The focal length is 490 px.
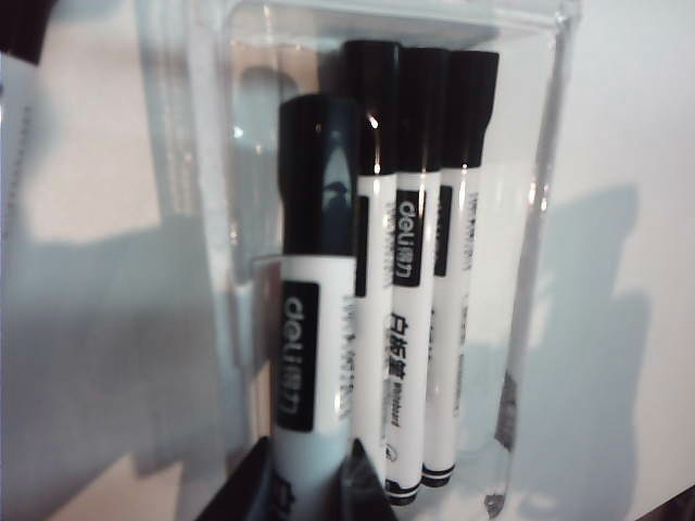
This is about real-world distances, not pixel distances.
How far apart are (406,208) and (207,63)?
0.197 feet

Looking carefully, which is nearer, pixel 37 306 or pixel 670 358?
pixel 37 306

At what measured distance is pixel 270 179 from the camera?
0.12 metres

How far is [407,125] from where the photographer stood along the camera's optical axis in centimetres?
12.5

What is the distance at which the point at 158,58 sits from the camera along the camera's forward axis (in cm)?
10.4

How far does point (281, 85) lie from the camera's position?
4.71 inches

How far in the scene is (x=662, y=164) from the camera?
0.23 meters

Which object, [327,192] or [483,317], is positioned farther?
[483,317]

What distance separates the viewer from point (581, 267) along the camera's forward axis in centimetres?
22.0

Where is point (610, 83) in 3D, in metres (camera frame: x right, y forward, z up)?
(0.100, 0.194, 0.070)

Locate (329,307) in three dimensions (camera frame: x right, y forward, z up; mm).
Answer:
(-5, 92, -9)

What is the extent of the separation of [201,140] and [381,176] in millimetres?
43

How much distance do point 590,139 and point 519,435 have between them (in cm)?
13.5

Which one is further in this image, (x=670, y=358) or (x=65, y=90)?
(x=670, y=358)

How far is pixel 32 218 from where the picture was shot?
0.10 m

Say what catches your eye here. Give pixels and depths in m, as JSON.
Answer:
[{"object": "black cap", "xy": [318, 179], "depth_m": 0.092}]

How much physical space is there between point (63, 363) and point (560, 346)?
200mm

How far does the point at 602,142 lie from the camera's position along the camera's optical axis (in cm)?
20.2
